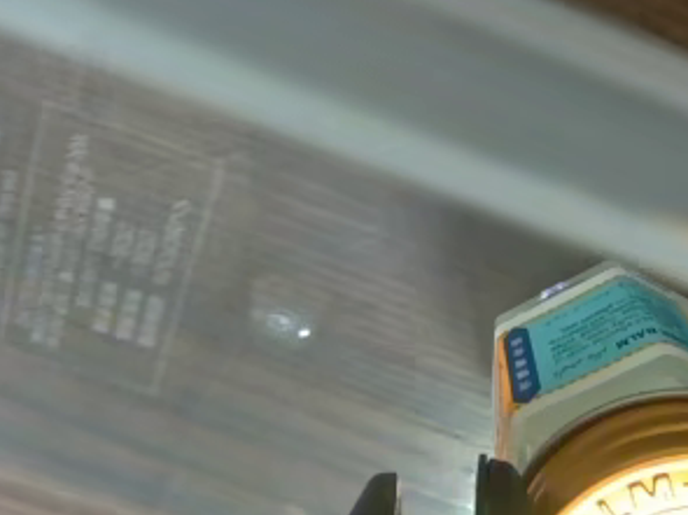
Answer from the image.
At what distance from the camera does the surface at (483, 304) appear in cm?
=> approx. 13.5 cm
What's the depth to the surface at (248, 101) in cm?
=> approx. 12.3 cm
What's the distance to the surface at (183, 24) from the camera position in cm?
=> approx. 11.9 cm
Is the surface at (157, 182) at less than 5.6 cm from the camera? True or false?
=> false
